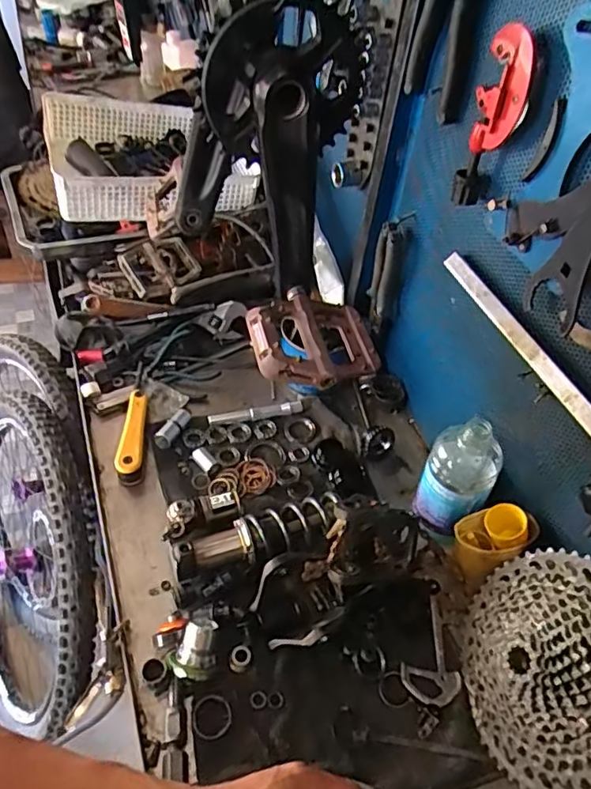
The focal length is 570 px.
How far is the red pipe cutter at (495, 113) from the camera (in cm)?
51.3
